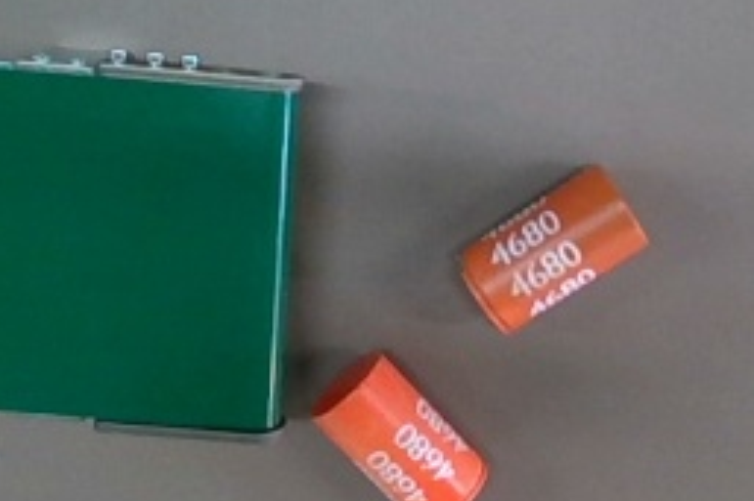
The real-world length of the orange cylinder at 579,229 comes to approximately 8.1 cm.
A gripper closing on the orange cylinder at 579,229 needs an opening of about 4.6 cm.
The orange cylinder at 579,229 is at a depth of 51.4 cm.
